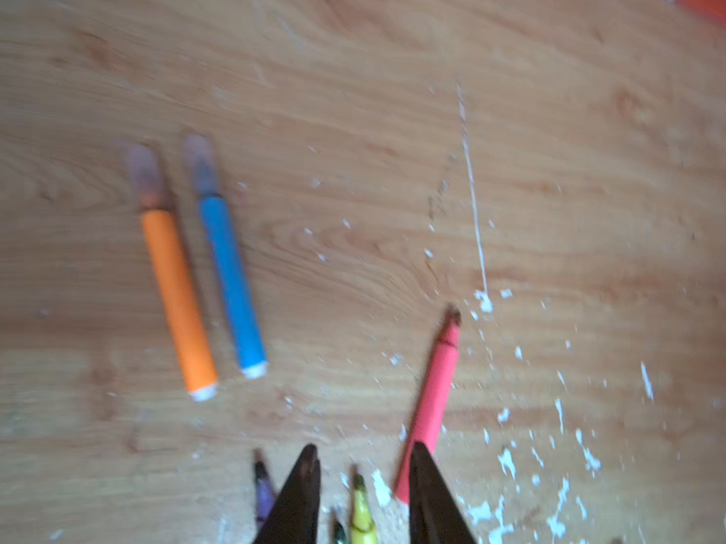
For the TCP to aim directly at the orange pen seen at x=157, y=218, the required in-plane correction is 107 millimetres left and 34 millimetres up.
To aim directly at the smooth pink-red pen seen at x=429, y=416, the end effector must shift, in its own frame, down.
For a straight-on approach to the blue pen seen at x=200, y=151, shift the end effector 93 millimetres left and 62 millimetres up.
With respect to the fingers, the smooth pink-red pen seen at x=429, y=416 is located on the right.
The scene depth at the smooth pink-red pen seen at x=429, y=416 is 209 millimetres.
